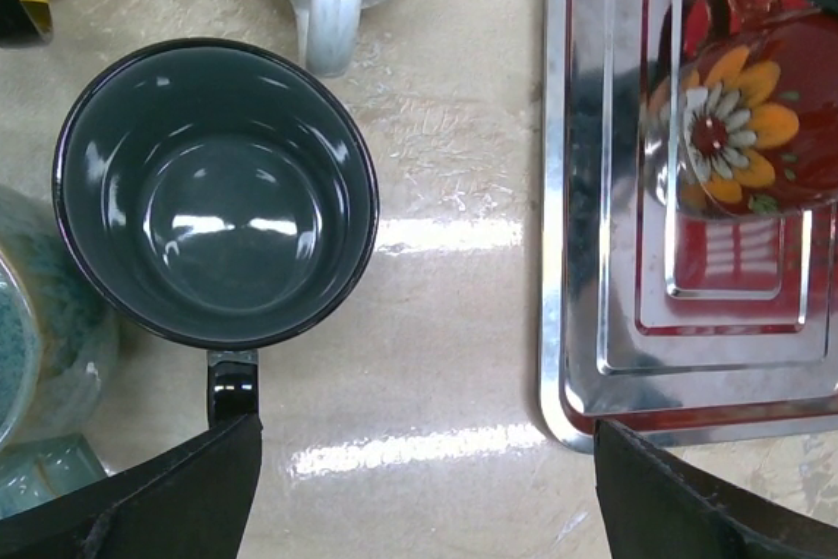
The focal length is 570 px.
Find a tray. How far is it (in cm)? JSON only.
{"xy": [692, 331], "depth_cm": 33.4}
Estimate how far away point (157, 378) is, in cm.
24.2
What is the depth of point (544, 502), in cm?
31.0
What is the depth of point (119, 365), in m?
0.237
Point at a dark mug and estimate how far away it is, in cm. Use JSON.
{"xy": [218, 198], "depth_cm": 23.6}
